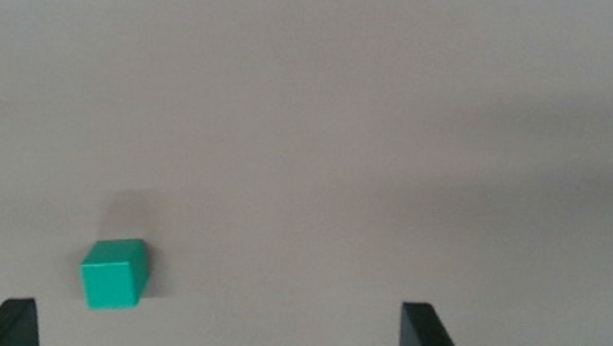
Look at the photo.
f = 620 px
> Planning a pinch grasp on the green cube: how wide is it?
Something like 67 mm.
